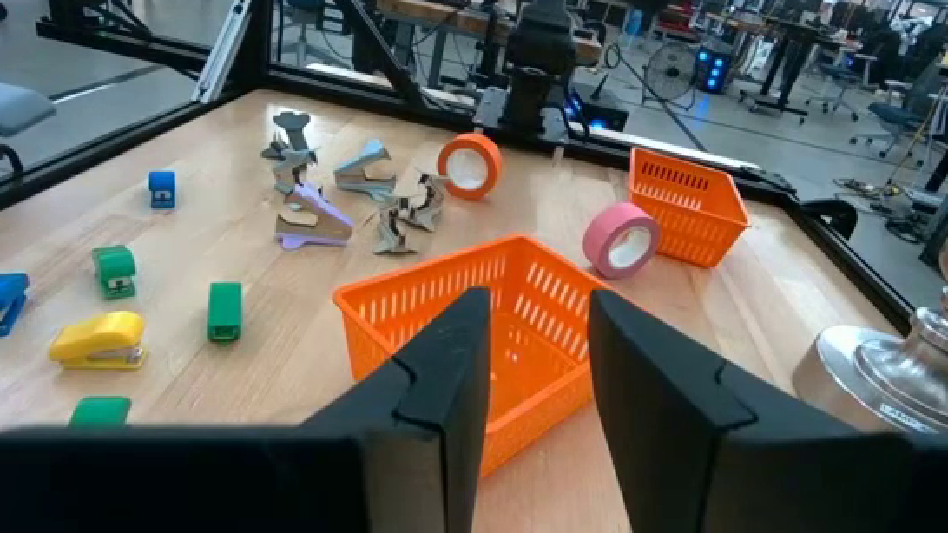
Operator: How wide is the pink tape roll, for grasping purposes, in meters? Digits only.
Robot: 0.059
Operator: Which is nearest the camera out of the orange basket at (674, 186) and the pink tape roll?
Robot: pink tape roll
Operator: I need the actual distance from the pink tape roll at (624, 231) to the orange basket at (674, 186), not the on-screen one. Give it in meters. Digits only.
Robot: 0.212
